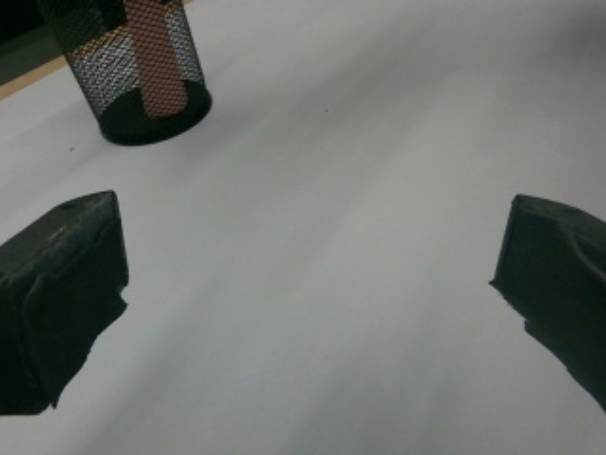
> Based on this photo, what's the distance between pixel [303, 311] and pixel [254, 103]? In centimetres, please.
Somewhere around 18.1 centimetres.
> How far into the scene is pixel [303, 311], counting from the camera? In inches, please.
The depth is 6.6 inches.
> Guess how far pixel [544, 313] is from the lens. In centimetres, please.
The camera is 7.9 centimetres from pixel [544, 313].
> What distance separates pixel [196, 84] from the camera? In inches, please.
Roughly 11.3 inches from the viewpoint.
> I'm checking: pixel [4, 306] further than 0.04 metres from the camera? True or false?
True.
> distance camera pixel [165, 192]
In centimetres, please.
Looks like 23.2 centimetres.
